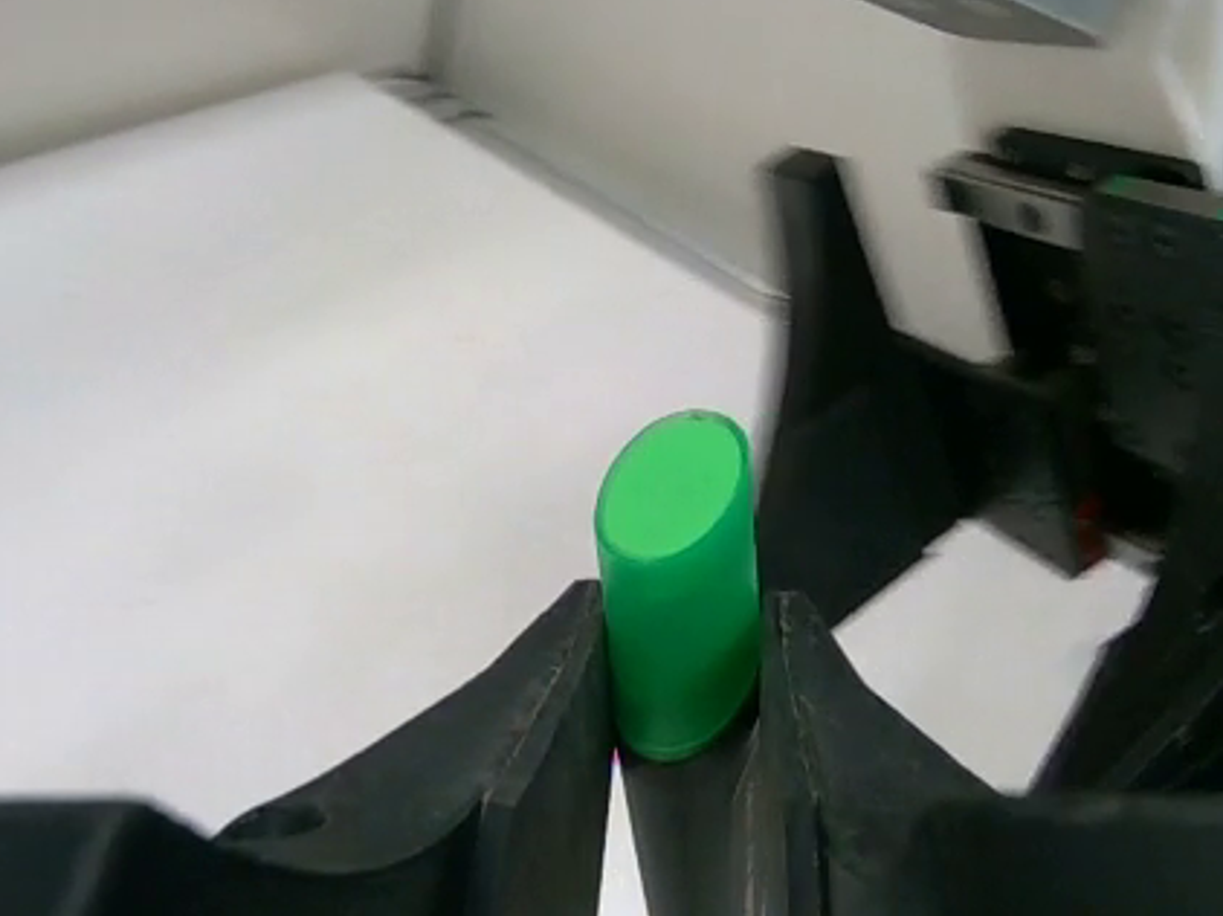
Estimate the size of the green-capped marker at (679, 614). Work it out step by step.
Actual span ≈ 4.2 cm
Endpoints: (668, 419), (688, 758)
Span in pixels = √((688 − 668)² + (758 − 419)²) = 340 px
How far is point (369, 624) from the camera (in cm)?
46.1
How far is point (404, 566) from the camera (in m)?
0.488
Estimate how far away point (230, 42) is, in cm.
69.9
